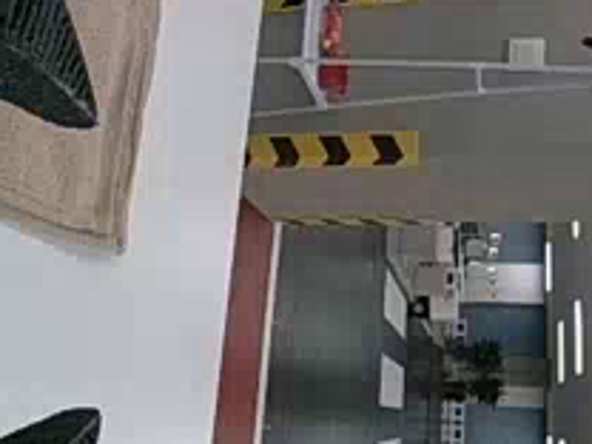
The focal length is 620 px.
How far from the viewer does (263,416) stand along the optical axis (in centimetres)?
305.6

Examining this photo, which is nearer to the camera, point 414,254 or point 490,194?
point 490,194

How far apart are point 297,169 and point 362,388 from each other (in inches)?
139.05

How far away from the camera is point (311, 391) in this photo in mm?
3877

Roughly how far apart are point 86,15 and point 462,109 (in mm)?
1932

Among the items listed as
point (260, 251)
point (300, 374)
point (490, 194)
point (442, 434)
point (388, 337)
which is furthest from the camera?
point (442, 434)

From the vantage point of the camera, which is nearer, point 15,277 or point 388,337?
point 15,277

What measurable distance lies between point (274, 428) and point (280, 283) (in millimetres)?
769

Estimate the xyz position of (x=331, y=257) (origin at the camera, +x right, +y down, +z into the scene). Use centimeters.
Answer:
(25.9, 25.5, 435.5)

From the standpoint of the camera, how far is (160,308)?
431 millimetres

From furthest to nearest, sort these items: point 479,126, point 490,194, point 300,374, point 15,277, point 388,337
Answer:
point 388,337 > point 300,374 > point 490,194 > point 479,126 > point 15,277

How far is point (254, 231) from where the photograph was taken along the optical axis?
9.701 ft

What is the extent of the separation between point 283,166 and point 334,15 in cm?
56.3

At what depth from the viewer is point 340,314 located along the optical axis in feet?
15.143

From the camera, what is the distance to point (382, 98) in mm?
2147

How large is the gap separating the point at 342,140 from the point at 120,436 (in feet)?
6.303

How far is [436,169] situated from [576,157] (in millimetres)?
478

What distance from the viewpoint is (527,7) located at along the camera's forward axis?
7.174 feet

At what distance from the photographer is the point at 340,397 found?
460.9cm

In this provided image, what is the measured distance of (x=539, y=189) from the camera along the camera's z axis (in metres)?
2.341

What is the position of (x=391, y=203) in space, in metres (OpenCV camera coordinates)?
(0.413, -0.077, 2.642)

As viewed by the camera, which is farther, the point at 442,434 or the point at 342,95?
the point at 442,434

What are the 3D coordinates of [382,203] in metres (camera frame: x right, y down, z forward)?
(0.378, -0.077, 2.652)
